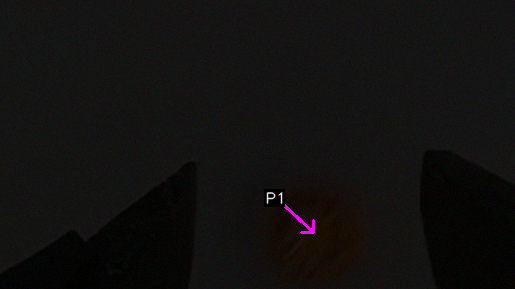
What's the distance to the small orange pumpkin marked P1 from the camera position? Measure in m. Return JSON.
{"estimate_m": 0.150}
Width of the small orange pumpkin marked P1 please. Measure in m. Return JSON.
{"estimate_m": 0.024}
